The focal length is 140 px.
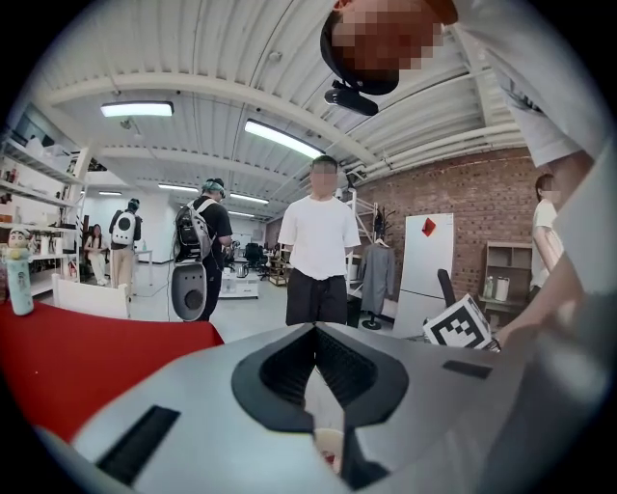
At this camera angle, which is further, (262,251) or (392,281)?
(262,251)

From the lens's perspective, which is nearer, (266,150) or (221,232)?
(221,232)

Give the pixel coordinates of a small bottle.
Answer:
[18, 280]

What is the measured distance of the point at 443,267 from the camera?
1114 millimetres

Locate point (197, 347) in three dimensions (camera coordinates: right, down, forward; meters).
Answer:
(-0.251, 0.215, 0.236)

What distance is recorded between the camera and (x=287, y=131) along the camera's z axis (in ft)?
6.308

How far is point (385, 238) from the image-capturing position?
1936mm

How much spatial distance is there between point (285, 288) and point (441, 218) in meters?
3.400

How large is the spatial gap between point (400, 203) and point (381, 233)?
719 mm

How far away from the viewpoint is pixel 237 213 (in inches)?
194.31

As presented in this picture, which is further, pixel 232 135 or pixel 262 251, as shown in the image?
pixel 262 251

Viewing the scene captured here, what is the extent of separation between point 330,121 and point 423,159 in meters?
1.452

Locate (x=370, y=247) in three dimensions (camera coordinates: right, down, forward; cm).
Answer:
(84.6, -4.7, 197.6)

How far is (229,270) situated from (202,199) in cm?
203.2

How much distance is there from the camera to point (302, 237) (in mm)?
883

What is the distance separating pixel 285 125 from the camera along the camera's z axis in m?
1.802

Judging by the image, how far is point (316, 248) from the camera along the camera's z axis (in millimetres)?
869

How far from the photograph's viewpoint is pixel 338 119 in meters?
1.599
